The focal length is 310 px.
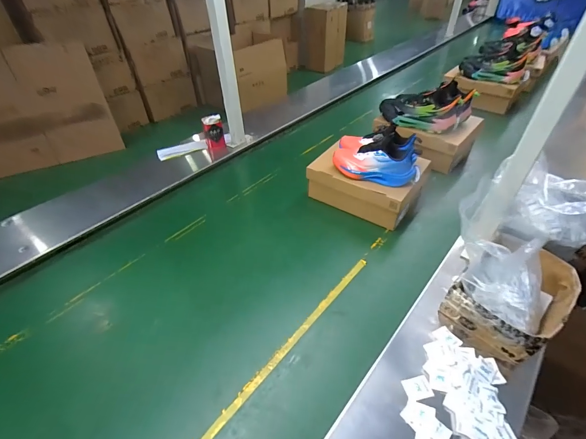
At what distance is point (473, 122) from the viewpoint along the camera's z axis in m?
1.094

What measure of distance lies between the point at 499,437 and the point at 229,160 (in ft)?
3.502

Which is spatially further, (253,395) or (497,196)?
(497,196)

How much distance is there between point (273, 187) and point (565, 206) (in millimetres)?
749

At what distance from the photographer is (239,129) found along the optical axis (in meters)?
1.200

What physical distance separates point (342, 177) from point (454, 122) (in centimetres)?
47.2

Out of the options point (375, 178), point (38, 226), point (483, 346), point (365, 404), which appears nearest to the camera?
point (365, 404)

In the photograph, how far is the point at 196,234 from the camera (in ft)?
3.027

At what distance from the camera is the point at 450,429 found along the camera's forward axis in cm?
50.8

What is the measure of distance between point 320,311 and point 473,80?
130.2 cm

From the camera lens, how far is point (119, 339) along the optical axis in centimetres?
72.0

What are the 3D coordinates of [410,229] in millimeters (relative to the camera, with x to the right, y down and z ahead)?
(339, 29, 895)

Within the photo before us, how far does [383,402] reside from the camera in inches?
21.25

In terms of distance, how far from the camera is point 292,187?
104.8 cm

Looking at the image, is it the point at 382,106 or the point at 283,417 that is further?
the point at 382,106

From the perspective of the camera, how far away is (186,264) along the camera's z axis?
2.793 feet

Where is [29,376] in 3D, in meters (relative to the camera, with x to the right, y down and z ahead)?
(-0.645, 0.383, 0.758)

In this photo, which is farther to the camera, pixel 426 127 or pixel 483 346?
pixel 426 127

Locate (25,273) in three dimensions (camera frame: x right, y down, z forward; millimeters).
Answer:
(-694, 140, 805)

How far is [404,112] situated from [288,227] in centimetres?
57.3

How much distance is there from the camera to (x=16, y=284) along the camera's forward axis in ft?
2.677

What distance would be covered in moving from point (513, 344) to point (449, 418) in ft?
0.576

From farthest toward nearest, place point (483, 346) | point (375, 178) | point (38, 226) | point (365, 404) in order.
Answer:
point (38, 226), point (375, 178), point (483, 346), point (365, 404)
